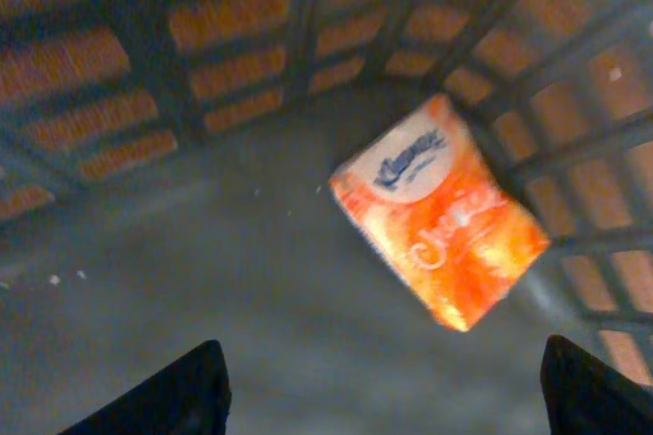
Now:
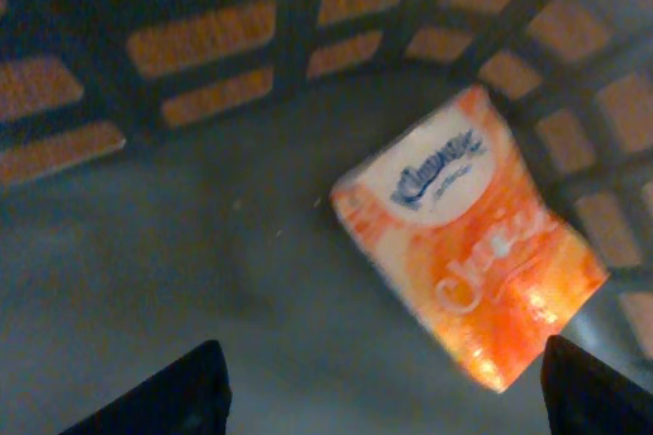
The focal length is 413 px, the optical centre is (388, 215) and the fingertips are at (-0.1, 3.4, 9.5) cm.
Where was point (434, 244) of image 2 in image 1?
[407, 217]
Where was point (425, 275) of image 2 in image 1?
[402, 240]
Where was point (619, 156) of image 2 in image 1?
[554, 146]
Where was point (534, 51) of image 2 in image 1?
[483, 67]
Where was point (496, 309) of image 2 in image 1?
[458, 266]
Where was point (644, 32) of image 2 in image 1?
[560, 52]
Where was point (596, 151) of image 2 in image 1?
[538, 143]
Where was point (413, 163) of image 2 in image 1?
[390, 156]
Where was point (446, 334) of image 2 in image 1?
[419, 286]
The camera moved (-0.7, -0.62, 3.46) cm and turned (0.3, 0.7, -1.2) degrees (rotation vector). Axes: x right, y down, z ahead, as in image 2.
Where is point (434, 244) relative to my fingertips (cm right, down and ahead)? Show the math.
In image 1: (407, 217)
Lens distortion: small
With the camera's turn undone = (407, 217) rotated by (-0.3, -0.7, 1.2) degrees = (402, 220)
Parallax in x = 402 − 434 = -32 px
Pixels from centre = 402 − 388 = 14 px
Depth = (focal length × move right − pixels from centre × move ahead) / parallax = (413 × (-0.7) − 14 × 3.46) / (-32) = (-289.1 − 48.44) / (-32) = -337.54 / (-32) = 10.5 cm
Right of the camera = (x − centre x) × depth / focal length = (434 − 388) × 10.5 / 413 = 1.2 cm
Down from the camera = (y − centre y) × depth / focal length = (244 − 215) × 10.5 / 413 = 0.7 cm
Offset = (right, down, depth) − fingertips = (1.2, 0.7, 10.5) − (-0.1, 3.4, 9.5) = (1.3, -2.7, 1.0) cm
Would closing now pinch that exact spot? no
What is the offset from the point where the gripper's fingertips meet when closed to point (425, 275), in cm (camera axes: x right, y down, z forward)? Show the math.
In image 1: (402, 240)
Lens distortion: small
With the camera's turn undone = (402, 240) rotated by (-0.3, -0.7, 1.2) degrees = (396, 242)
Parallax in y = 242 − 275 = -33 px
Pixels from centre = 242 − 215 = 27 px
Depth = (focal length × move down − pixels from centre × move ahead) / parallax = (413 × (-0.62) − 27 × 3.46) / (-33) = (-256.06 − 93.42) / (-33) = -349.48 / (-33) = 10.6 cm
Right of the camera = (x − centre x) × depth / focal length = (425 − 388) × 10.6 / 413 = 0.9 cm
Down from the camera = (y − centre y) × depth / focal length = (275 − 215) × 10.6 / 413 = 1.5 cm
Offset = (right, down, depth) − fingertips = (0.9, 1.5, 10.6) − (-0.1, 3.4, 9.5) = (1.0, -1.9, 1.1) cm
Would closing now pinch that exact spot? no
